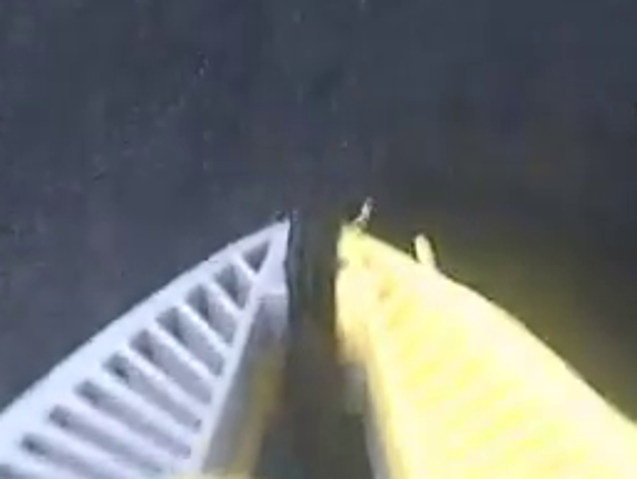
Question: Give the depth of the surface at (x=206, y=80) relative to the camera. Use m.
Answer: About 0.148 meters.

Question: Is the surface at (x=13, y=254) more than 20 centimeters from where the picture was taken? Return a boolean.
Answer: False

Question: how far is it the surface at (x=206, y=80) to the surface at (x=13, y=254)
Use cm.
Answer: About 3.3 centimeters.

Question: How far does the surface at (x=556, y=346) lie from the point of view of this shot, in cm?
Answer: About 14.3 centimeters.

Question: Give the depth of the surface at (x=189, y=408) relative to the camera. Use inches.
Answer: About 4.1 inches.

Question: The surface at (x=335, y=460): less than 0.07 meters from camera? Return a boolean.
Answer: False

